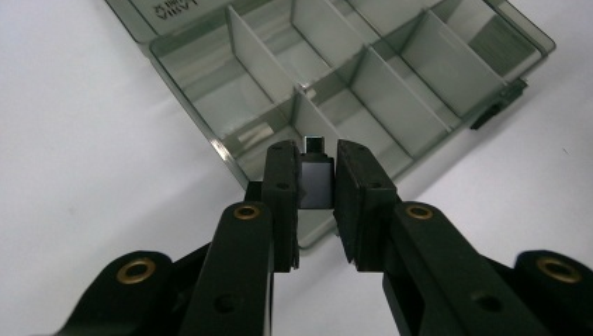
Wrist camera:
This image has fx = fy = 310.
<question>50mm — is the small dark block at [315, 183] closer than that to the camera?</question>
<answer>Nope</answer>
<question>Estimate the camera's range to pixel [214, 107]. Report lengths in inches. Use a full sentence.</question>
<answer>Measured from the camera, pixel [214, 107] is 7.5in away.</answer>
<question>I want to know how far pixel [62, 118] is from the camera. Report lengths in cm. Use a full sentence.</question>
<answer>Pixel [62, 118] has a depth from the camera of 17.8cm.</answer>
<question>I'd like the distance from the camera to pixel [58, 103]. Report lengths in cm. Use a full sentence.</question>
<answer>Measured from the camera, pixel [58, 103] is 18.1cm away.</answer>
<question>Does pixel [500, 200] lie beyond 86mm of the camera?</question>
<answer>Yep</answer>
